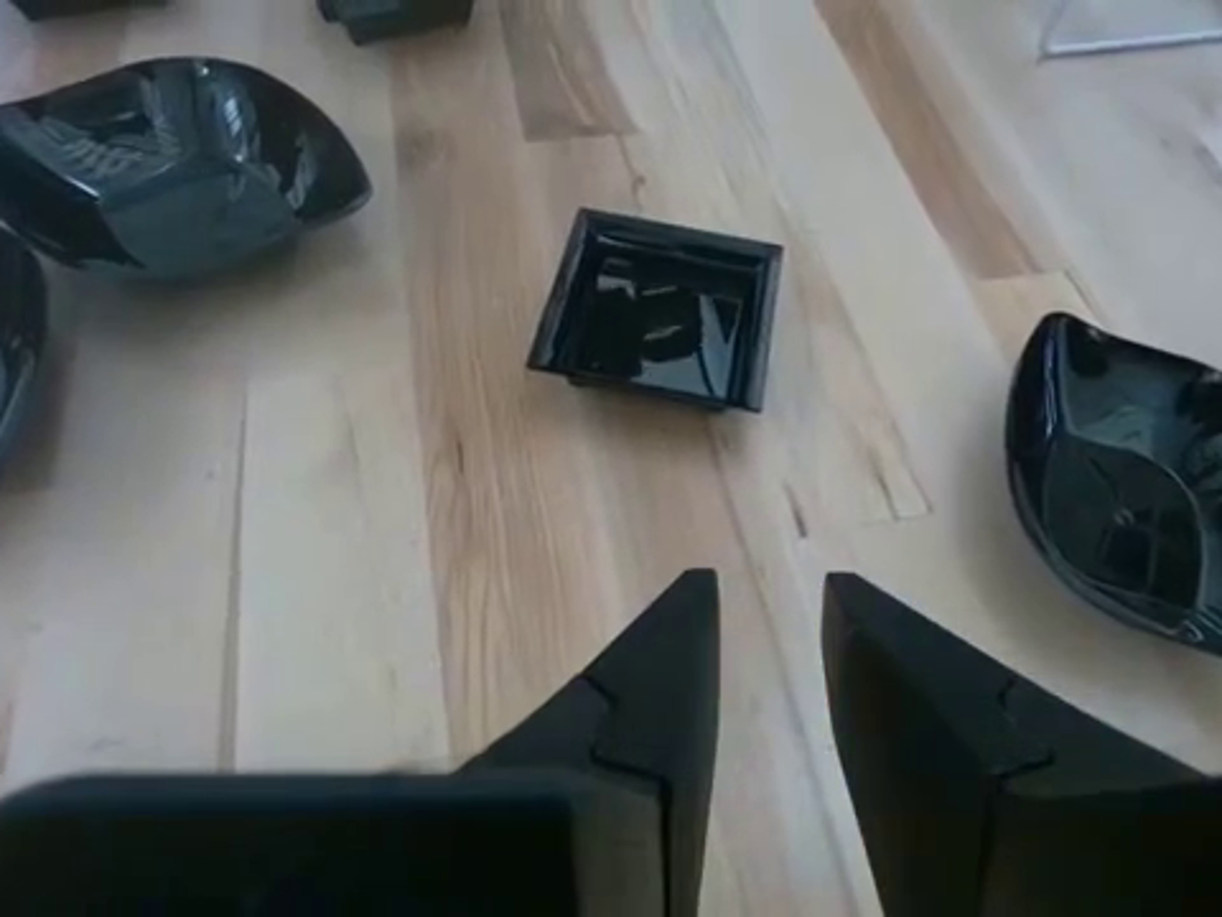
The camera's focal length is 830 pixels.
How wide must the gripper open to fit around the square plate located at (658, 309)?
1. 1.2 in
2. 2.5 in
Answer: 2.
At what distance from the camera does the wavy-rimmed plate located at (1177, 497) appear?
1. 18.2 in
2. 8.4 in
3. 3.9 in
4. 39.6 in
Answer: 2.
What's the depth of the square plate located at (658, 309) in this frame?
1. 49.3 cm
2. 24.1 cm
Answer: 2.
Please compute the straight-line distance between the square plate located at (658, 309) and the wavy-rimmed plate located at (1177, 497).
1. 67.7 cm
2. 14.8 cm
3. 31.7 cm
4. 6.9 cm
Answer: 2.
